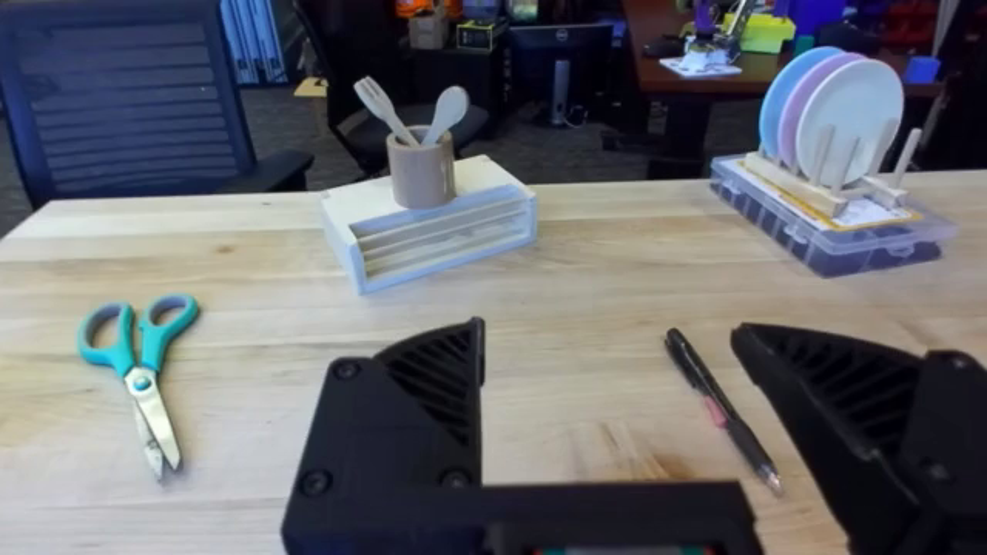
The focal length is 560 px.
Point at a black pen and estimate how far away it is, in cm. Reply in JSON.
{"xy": [697, 375], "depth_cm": 39.6}
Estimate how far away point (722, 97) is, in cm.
130.9
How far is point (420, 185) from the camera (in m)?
0.505
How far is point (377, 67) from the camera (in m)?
2.062
